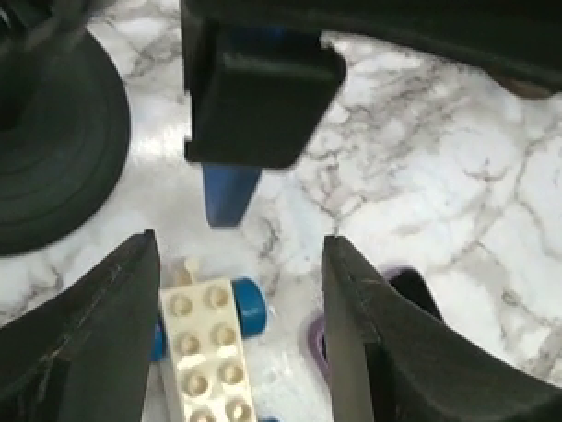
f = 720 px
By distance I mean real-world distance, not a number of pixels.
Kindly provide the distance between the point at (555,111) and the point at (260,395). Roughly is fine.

Roughly 257mm in a straight line.

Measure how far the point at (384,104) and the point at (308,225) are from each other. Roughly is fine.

The distance is about 83mm.

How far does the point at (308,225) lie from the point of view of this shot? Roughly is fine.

361mm from the camera.

